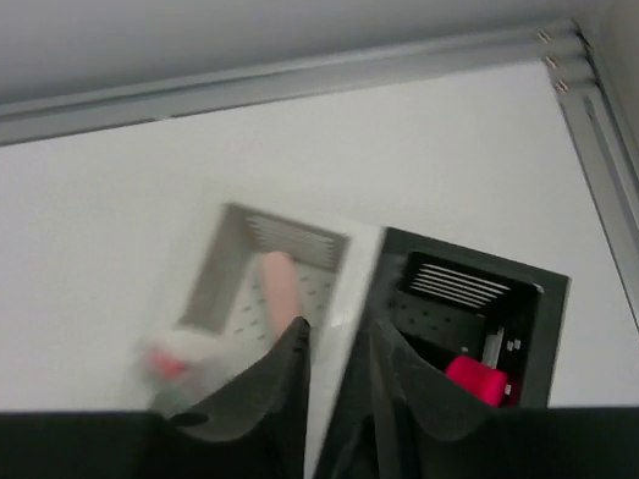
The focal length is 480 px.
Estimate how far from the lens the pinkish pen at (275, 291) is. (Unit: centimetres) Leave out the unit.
32

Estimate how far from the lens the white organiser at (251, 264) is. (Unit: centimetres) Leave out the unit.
37

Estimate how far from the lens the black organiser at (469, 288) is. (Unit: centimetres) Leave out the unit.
30

